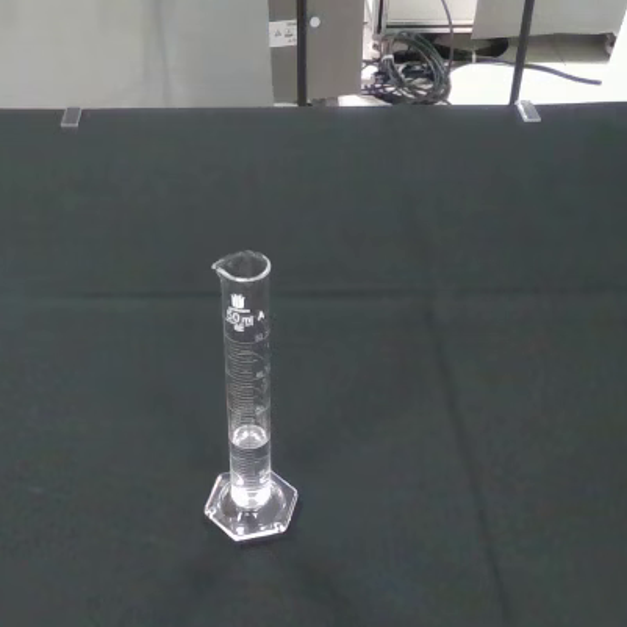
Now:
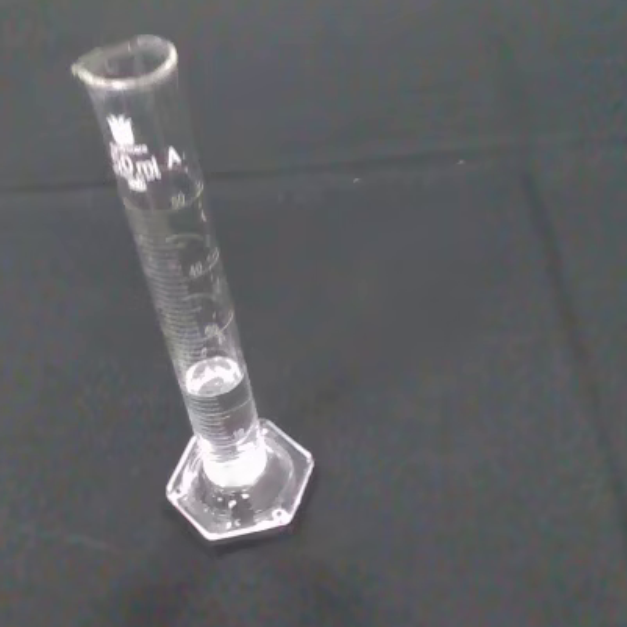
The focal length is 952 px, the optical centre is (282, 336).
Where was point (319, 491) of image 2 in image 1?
[302, 513]
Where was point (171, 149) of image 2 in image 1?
[260, 311]
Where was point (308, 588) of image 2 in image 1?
[299, 570]
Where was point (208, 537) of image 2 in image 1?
[234, 538]
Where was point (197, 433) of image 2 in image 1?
[232, 471]
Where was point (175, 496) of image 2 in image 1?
[211, 513]
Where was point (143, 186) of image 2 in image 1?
[242, 329]
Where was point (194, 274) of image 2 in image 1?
[258, 377]
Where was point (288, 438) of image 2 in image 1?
[280, 478]
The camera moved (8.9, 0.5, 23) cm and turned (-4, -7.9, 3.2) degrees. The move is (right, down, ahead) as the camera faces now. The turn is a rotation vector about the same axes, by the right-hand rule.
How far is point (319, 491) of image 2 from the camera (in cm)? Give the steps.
In image 1: (302, 513)
Lens distortion: small
With the camera's turn undone = (302, 513) rotated by (4, 7.9, -3.2) degrees = (442, 442)
Disparity in x = 442 - 319 = 123 px
Pixels from centre = 442 - 282 = 160 px
Depth = (focal length * move right - pixels from centre * move ahead) / disparity = (952 * 8.9 - 160 * 23) / 123 = (8472.8 - 3680) / 123 = 4792.8 / 123 = 39.0 cm
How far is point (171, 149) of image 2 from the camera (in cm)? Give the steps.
In image 1: (260, 311)
Lens distortion: small
With the camera's turn undone = (260, 311) rotated by (4, 7.9, -3.2) degrees = (389, 241)
Disparity in x = 389 - 171 = 218 px
Pixels from centre = 389 - 282 = 107 px
Depth = (focal length * move right - pixels from centre * move ahead) / disparity = (952 * 8.9 - 107 * 23) / 218 = (8472.8 - 2461) / 218 = 6011.8 / 218 = 27.6 cm
